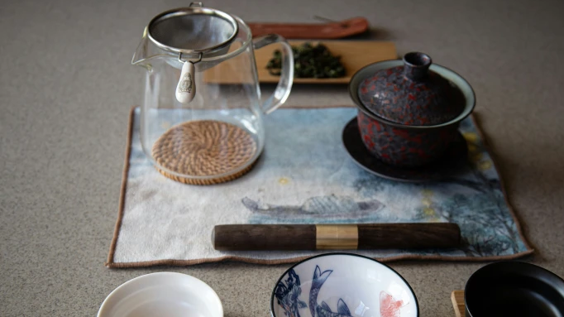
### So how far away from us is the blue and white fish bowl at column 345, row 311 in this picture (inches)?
Estimated at 22.7 in.

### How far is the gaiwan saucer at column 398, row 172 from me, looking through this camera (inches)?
The depth is 27.1 in.

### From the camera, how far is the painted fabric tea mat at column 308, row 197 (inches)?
It's 27.0 in away.

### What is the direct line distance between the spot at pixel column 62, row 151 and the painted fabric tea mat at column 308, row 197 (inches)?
Roughly 7.9 in.

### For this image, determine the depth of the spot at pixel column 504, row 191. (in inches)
Looks like 27.5 in.

